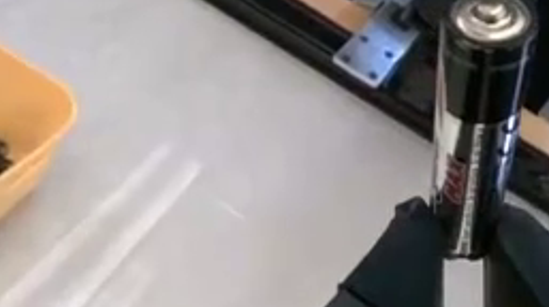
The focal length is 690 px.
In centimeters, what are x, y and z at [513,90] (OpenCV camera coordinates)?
(2.8, -0.7, 7.8)

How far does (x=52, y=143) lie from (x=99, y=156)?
0.279ft

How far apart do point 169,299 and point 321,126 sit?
22.6 centimetres

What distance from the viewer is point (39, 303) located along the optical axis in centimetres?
37.7

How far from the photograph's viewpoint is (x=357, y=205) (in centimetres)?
52.6

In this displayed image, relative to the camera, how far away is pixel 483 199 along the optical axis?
9.4 cm

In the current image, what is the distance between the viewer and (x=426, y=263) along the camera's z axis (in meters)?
0.081

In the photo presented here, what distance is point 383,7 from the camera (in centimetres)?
71.6

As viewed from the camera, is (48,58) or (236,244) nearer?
(236,244)

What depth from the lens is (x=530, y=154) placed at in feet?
2.135

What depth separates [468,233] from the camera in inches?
3.83

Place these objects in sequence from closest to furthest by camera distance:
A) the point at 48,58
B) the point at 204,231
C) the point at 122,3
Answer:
the point at 204,231, the point at 48,58, the point at 122,3

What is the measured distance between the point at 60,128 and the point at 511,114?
1.097 feet

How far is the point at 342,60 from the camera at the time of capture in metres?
0.642

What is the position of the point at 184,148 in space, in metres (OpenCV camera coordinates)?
(-0.061, -0.004, 0.504)

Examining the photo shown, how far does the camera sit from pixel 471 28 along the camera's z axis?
0.072 m

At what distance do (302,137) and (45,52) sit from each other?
7.86 inches

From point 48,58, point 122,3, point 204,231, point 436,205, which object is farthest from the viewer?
point 122,3

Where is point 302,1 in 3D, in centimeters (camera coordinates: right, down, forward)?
(3.0, -16.0, 71.8)

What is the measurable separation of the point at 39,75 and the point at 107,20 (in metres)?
0.179

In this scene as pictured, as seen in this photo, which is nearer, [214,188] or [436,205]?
[436,205]

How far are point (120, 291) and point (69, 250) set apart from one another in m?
0.037

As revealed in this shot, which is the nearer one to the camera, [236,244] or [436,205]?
[436,205]
